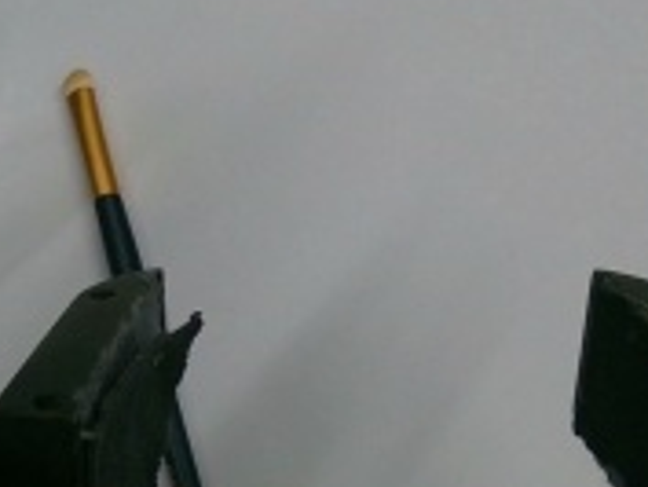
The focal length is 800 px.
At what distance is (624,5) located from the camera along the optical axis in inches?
10.23

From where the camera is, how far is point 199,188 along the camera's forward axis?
212 millimetres

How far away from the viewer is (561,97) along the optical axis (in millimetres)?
240

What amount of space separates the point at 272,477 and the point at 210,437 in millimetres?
17

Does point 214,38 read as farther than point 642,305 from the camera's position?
Yes

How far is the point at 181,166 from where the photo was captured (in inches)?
8.46

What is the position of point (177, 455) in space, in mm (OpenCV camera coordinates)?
(-33, 48, 178)

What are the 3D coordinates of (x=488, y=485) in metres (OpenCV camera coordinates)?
(0.039, 0.057, 0.184)

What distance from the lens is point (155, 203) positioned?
20.9 cm

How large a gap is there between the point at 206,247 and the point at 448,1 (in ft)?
0.373

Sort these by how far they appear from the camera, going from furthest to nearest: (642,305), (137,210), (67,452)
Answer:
(137,210) > (642,305) > (67,452)

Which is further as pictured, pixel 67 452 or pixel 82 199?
pixel 82 199

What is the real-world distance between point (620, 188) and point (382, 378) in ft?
0.299

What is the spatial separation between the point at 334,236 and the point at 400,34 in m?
0.073

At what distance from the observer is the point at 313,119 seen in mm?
227

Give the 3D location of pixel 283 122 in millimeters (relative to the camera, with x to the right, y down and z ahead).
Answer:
(-11, -34, 225)

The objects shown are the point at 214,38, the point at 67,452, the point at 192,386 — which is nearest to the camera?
the point at 67,452

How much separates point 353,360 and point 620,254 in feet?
0.265

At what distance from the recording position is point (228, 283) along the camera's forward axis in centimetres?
20.1

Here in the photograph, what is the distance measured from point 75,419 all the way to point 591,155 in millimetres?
195

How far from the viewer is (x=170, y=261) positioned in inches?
7.94

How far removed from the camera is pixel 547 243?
0.708ft

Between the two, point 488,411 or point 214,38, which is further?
point 214,38
